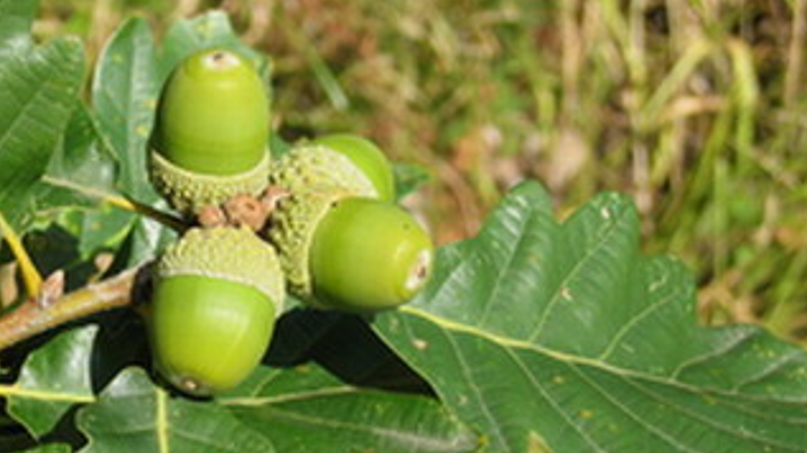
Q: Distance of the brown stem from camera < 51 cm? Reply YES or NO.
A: YES.
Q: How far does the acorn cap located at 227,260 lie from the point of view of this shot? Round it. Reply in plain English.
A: 29 cm, roughly.
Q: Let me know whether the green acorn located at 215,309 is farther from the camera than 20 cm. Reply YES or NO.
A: YES.
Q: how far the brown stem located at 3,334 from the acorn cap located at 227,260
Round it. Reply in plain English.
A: ~3 cm
